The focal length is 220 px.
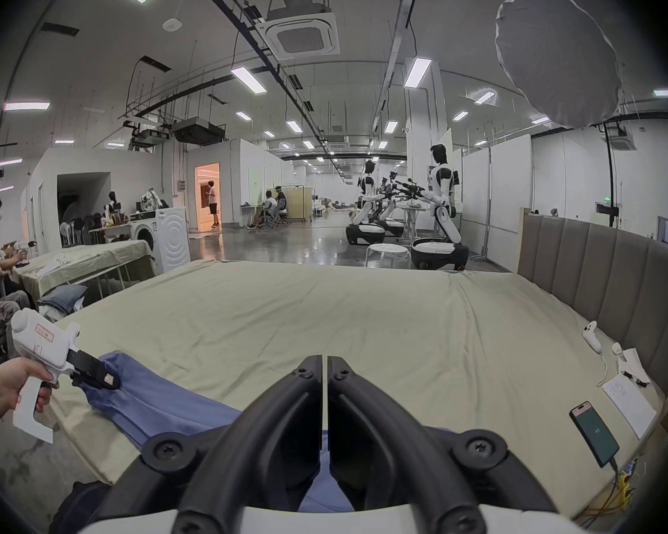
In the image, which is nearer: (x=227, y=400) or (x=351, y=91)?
(x=227, y=400)

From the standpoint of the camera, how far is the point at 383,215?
516.9cm

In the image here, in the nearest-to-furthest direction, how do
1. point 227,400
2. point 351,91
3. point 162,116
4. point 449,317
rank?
point 227,400
point 449,317
point 162,116
point 351,91

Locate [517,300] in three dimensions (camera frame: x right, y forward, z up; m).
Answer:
(0.736, 0.687, -0.132)

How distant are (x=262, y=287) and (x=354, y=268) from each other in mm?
488

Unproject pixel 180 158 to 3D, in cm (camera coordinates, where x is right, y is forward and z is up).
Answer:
(-539.5, 602.4, 385.7)

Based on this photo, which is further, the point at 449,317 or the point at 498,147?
the point at 498,147

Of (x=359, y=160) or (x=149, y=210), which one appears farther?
(x=359, y=160)

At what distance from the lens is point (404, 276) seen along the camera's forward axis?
1.00 m

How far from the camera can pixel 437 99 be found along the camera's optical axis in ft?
15.48

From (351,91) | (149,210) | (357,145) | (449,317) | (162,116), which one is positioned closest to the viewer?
(449,317)

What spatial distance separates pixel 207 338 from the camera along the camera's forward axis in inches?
19.01

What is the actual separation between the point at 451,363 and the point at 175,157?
8.75m

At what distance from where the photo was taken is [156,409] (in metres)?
0.24

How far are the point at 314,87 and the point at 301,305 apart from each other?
8.07 meters

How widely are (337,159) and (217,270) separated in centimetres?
744.1

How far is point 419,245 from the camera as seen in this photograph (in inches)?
102.77

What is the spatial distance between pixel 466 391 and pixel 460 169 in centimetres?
464.1

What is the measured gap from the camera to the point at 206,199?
7.04 meters

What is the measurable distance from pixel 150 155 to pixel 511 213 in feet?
31.42

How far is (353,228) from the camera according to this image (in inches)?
159.12

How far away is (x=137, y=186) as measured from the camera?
490.0 cm

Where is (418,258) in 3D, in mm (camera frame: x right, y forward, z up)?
(1020, 2572, 107)
